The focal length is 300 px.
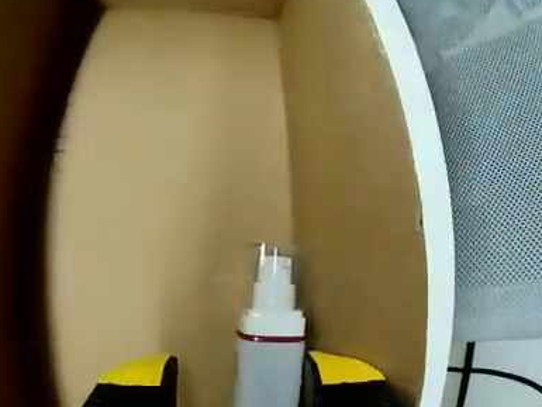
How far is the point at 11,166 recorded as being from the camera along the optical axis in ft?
0.336

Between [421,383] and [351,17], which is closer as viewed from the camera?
[421,383]

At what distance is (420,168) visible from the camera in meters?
0.075

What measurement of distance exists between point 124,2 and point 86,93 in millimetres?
75

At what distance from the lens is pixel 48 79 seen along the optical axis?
12.6cm

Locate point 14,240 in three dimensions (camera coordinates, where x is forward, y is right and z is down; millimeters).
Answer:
(104, -123, 15)

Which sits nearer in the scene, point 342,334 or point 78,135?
point 342,334

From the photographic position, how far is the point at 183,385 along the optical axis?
122mm

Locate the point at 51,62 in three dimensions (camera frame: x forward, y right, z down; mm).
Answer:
(126, -126, -88)

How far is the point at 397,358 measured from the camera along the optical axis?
0.251 feet

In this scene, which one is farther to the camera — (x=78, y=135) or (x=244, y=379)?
(x=78, y=135)

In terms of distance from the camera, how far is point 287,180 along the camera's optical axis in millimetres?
165

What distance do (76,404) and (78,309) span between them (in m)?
0.053

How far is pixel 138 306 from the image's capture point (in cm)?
12.5

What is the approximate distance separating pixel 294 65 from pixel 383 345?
0.146 meters

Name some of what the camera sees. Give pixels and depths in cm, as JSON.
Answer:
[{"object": "small white bottle", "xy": [268, 383], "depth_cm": 11.0}, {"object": "box", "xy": [176, 171], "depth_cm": 14.6}]

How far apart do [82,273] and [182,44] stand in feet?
0.482

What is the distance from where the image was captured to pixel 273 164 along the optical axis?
6.51 inches
